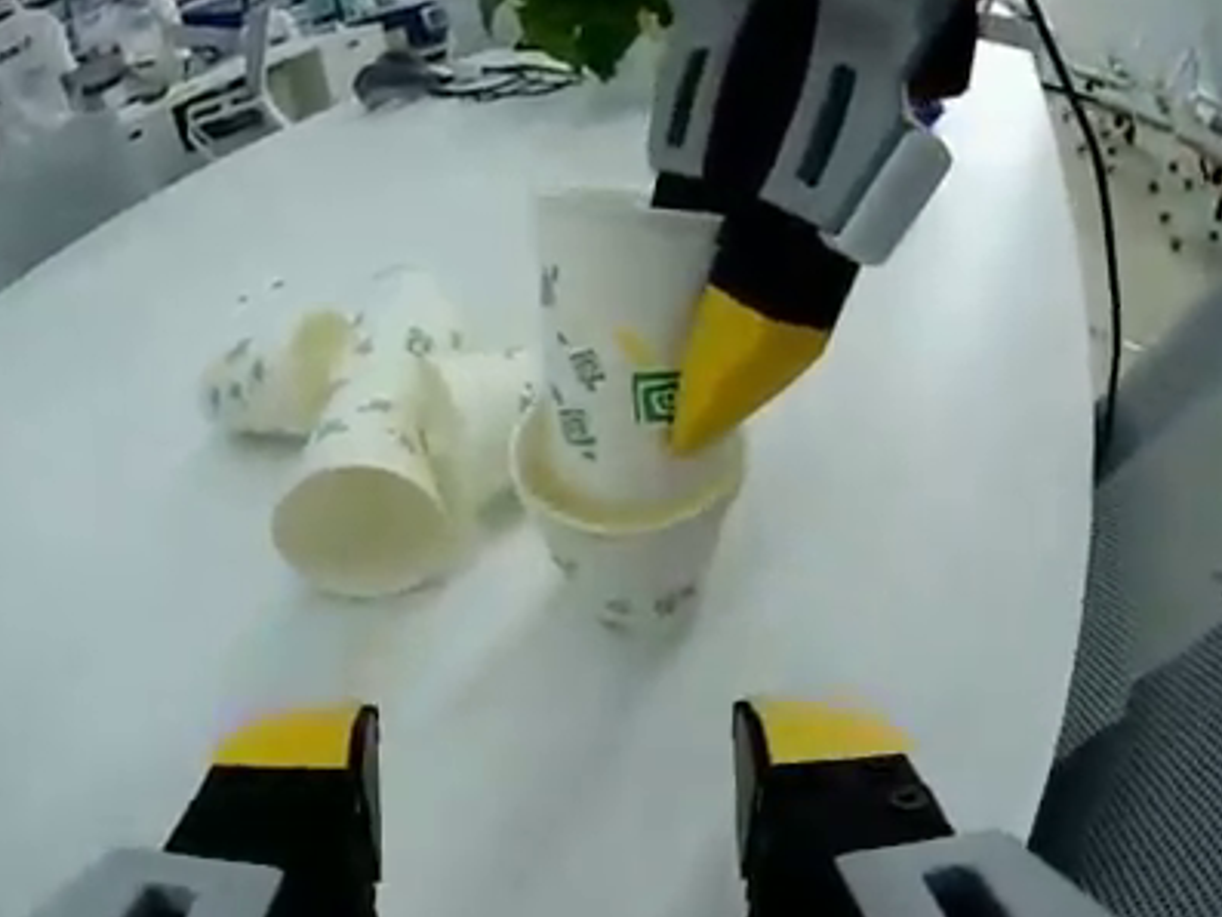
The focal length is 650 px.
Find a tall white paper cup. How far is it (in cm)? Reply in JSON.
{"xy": [487, 392], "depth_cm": 27.0}
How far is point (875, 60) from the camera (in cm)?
10.1
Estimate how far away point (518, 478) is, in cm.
19.7
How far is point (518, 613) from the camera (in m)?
0.258
